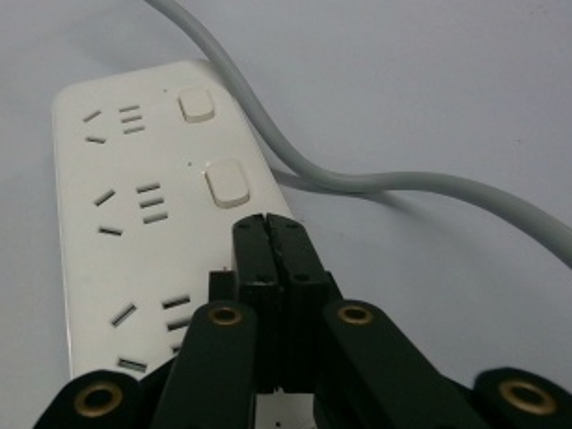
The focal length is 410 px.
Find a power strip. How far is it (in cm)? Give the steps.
Position in the image: (164, 178)
Opposite edges: (60, 227), (286, 210)
Size in the image = sqrt((286 - 60)^2 + (227 - 210)^2) = 227 px
Physical size: about 7.0 cm
Depth = focal length * physical size / size in the image = 410 * 7.0 / 227 = 12.6 cm
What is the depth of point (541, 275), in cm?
13.9
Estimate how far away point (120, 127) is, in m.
0.15
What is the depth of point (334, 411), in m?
0.07
